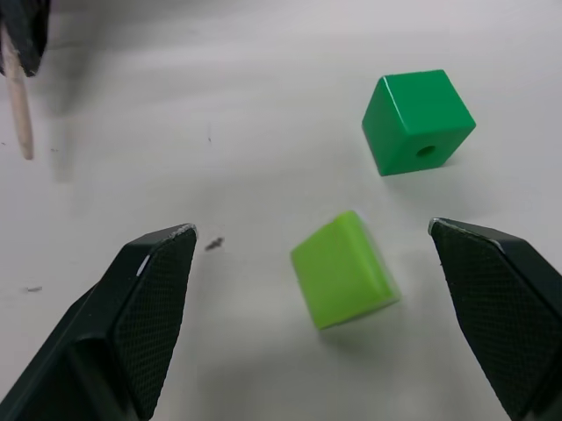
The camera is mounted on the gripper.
1. If you measured from the camera, would the point at (x=384, y=287) or the point at (x=425, y=76) be closer?
the point at (x=384, y=287)
2. Is the point at (x=104, y=325) less than 10 cm away from where the picture was taken?
yes
3. Am I right that the point at (x=74, y=156) is closer to the camera than the point at (x=276, y=328), or not?
no
4. Where along the depth axis is the point at (x=537, y=268), counting from the camera?
6.6 cm
5. The point at (x=552, y=297) — depth?
6.0 cm
